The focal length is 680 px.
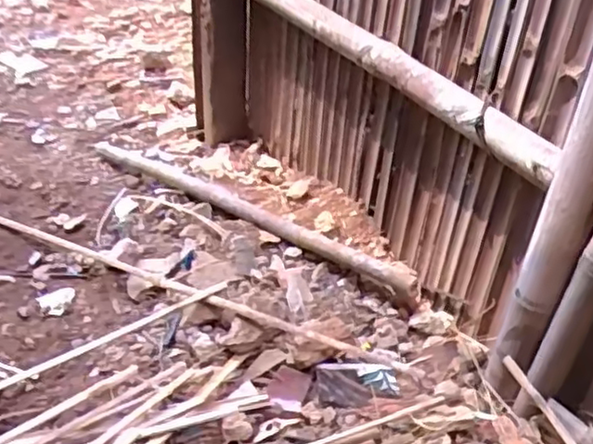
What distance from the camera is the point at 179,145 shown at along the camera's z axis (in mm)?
1771

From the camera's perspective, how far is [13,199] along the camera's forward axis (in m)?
1.610

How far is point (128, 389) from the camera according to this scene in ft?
3.553

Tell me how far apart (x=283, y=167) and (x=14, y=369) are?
72.8cm

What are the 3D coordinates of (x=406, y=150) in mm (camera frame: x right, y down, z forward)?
(198, -126, 1240)

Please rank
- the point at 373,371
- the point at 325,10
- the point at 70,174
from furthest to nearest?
the point at 70,174 → the point at 325,10 → the point at 373,371

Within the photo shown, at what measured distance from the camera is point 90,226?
4.962ft

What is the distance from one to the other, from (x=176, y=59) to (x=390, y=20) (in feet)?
3.551

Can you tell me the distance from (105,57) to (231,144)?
33.74 inches

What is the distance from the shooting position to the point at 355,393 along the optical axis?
1.076 m

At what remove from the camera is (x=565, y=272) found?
3.025 feet

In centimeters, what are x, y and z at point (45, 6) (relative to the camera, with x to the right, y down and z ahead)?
(-94.3, -80.4, 272.8)

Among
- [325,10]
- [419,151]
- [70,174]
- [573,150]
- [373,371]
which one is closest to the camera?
[573,150]

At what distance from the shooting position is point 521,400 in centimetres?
102.2

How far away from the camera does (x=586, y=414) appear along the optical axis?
97.9 centimetres

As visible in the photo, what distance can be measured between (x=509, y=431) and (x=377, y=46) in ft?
2.131

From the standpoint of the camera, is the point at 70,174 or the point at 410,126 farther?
the point at 70,174

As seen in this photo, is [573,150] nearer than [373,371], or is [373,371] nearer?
[573,150]

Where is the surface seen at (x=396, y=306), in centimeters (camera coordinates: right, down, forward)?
(18.0, 15.2, 120.7)

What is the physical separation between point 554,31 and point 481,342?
1.628ft

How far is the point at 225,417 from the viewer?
3.396 feet

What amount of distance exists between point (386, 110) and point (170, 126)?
31.76 inches

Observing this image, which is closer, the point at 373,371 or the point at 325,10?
the point at 373,371
